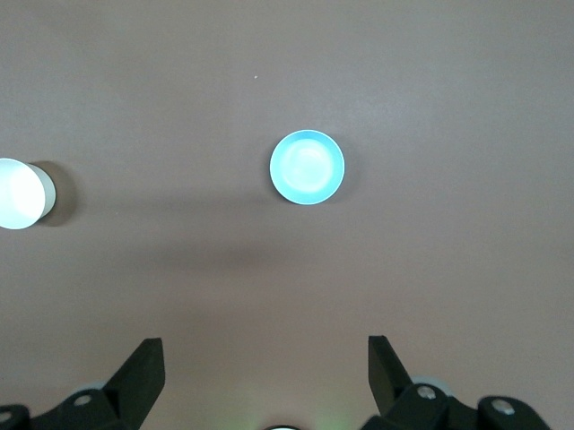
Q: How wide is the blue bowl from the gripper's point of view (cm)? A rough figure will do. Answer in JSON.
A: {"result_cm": 12}
